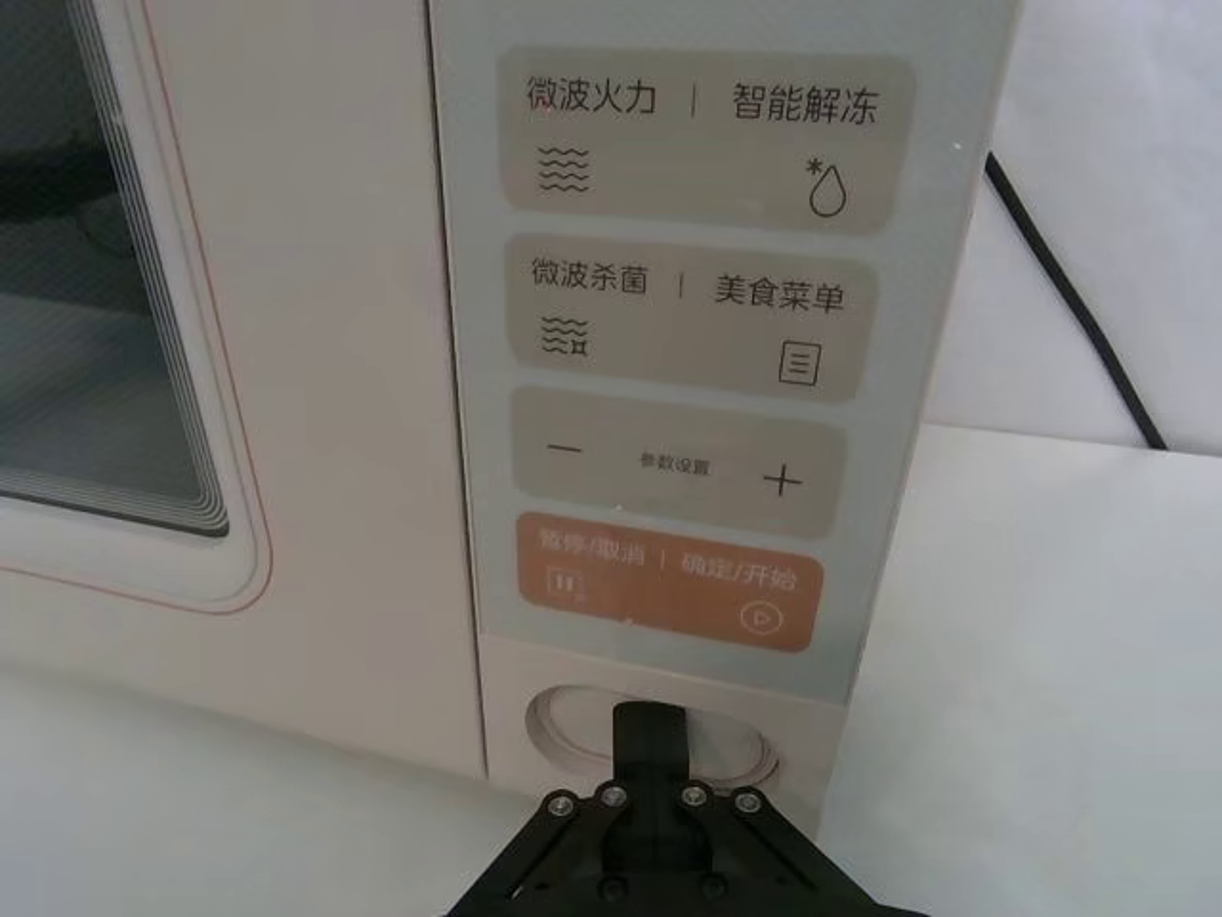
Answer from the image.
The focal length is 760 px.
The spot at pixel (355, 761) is 0.0 cm above the work surface.
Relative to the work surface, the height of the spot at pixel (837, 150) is 16.8 cm.
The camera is 18.2 cm above the work surface.
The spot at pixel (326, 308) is 13.6 cm above the work surface.
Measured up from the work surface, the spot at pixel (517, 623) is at 7.2 cm.
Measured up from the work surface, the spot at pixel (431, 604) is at 7.2 cm.
